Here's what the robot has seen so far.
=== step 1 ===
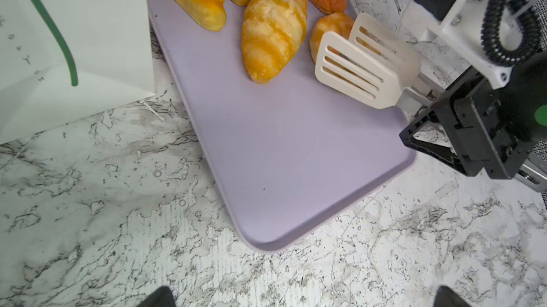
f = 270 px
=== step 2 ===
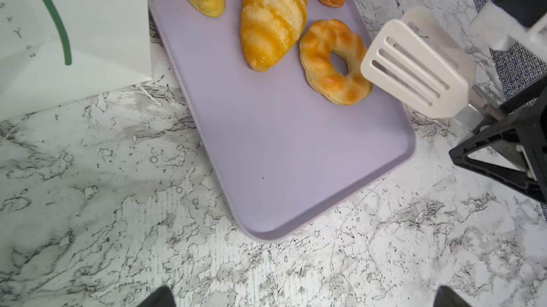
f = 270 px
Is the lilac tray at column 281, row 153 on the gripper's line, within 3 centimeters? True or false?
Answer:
false
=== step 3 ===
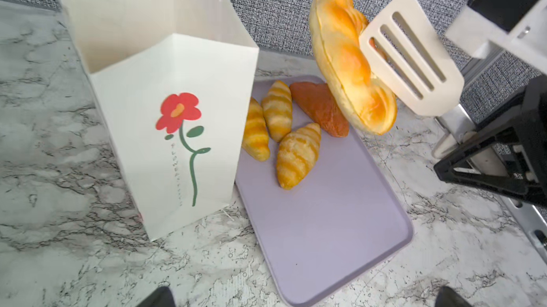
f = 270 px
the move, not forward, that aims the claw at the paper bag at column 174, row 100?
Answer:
9.1 centimeters left and 3.1 centimeters up
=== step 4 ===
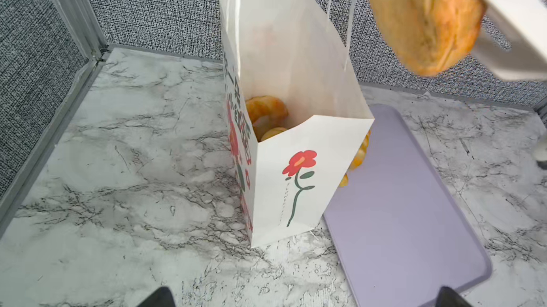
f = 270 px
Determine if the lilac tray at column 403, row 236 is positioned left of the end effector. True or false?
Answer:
false
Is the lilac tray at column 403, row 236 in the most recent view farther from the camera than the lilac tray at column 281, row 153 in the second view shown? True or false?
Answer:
true
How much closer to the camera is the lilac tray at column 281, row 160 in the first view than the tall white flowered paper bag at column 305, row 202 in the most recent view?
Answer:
7.8 centimeters
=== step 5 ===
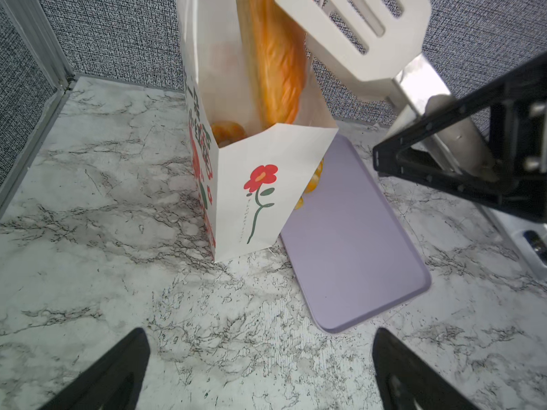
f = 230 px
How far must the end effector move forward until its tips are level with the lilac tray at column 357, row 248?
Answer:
31.3 centimeters
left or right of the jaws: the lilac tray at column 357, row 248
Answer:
right
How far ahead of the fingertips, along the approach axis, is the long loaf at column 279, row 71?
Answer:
13.6 centimeters
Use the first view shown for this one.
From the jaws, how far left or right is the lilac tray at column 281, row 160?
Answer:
1.8 centimeters left
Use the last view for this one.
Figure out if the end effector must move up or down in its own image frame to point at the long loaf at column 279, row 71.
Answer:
up
